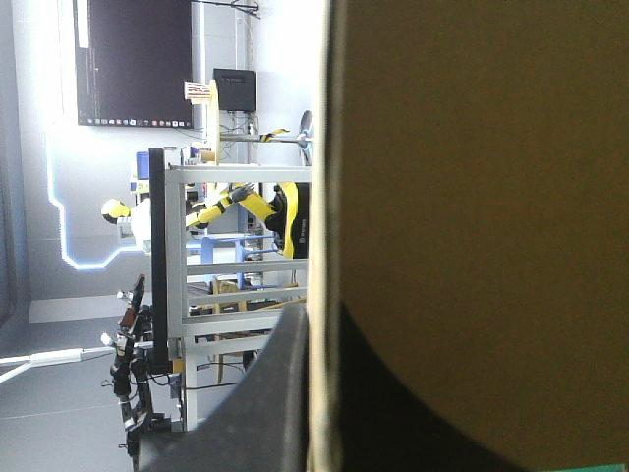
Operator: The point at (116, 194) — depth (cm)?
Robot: 545.7 cm
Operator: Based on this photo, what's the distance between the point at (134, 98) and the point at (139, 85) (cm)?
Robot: 15.9 cm
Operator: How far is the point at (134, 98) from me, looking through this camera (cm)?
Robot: 533.8 cm
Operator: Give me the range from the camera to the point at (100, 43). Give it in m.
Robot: 5.166 m
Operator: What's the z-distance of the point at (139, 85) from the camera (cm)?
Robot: 533.2 cm
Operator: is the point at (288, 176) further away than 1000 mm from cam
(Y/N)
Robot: Y
